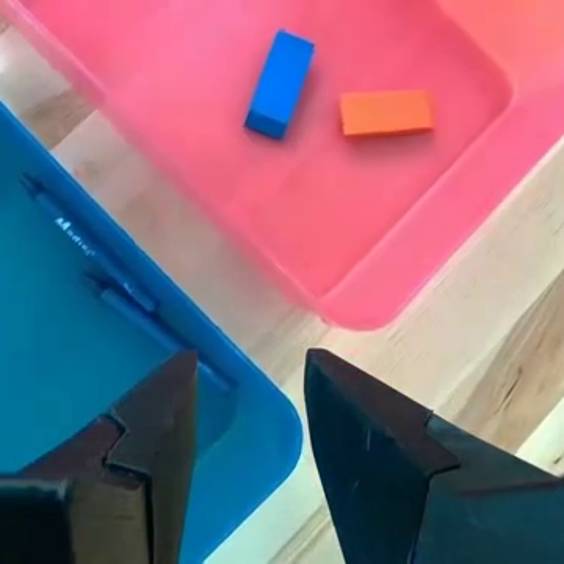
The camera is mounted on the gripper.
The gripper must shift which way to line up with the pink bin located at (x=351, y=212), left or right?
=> right
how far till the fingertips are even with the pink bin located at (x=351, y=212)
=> about 15.3 centimetres
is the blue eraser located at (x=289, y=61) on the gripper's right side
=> yes
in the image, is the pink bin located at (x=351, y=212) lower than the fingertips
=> no
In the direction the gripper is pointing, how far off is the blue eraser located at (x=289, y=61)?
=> about 16.9 centimetres
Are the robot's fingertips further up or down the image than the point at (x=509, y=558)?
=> up
